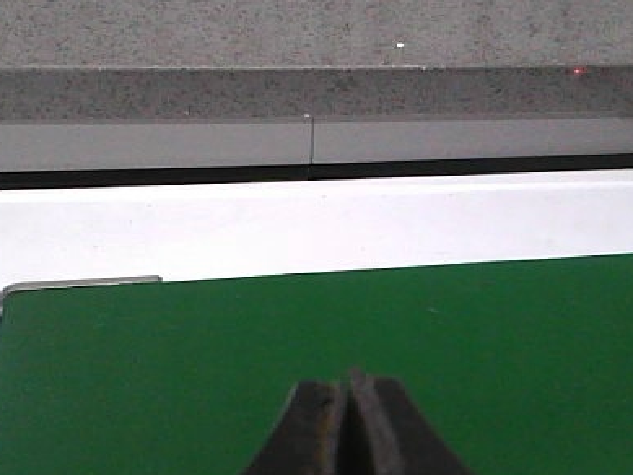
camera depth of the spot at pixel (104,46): 0.554 m
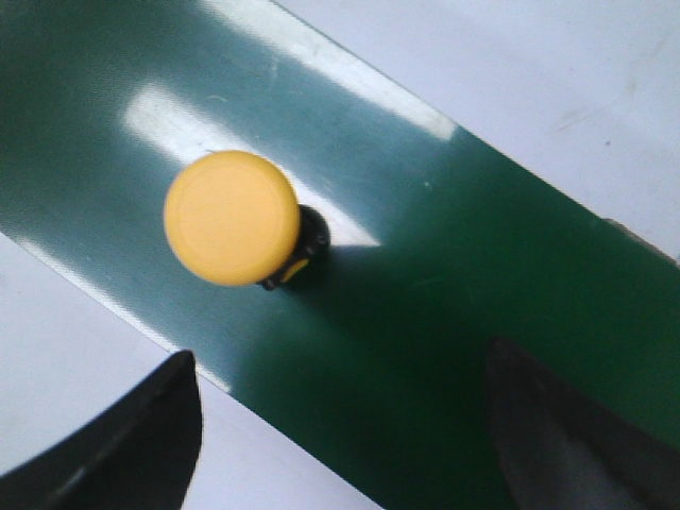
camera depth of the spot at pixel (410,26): 0.287 m
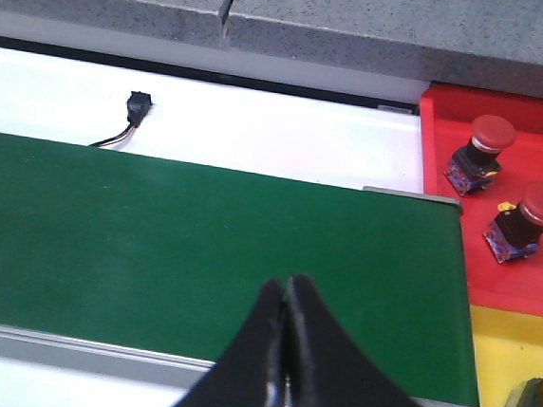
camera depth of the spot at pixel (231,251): 0.329 m
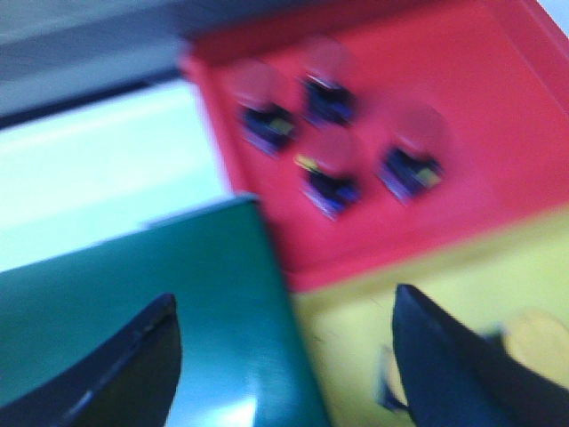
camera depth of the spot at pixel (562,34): 0.389 m
